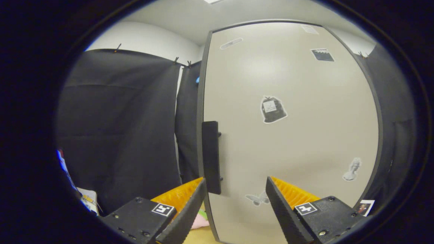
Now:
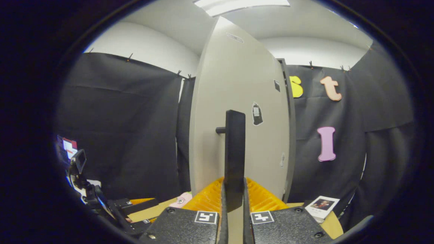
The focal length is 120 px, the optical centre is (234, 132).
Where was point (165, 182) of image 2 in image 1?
[163, 183]
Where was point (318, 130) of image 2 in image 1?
hidden
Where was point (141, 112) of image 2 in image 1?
[134, 108]
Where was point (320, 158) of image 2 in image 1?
hidden
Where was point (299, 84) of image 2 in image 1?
hidden
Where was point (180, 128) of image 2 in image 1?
[176, 124]
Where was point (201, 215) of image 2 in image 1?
on the gripper
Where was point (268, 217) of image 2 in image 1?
on the gripper
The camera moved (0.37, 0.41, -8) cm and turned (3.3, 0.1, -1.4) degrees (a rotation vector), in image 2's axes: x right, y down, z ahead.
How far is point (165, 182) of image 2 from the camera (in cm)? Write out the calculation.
Same point in image 1: (163, 183)
Lens distortion: too large to triangulate
Depth by eye ≈ 77.5 cm
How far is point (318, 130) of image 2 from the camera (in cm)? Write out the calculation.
Same point in image 1: hidden, so can't triangulate
Depth by eye ≈ 72.9 cm
